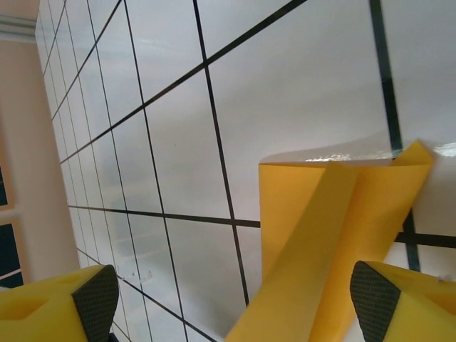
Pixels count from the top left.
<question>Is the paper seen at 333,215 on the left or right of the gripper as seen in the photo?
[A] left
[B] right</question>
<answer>B</answer>
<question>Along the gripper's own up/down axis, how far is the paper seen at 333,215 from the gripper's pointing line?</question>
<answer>Up 1.0 centimeters</answer>
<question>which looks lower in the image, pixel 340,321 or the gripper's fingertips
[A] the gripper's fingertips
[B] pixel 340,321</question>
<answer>B</answer>
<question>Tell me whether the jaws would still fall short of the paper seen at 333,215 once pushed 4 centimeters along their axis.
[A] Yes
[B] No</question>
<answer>B</answer>
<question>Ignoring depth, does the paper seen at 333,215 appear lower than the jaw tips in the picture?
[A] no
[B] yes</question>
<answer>A</answer>
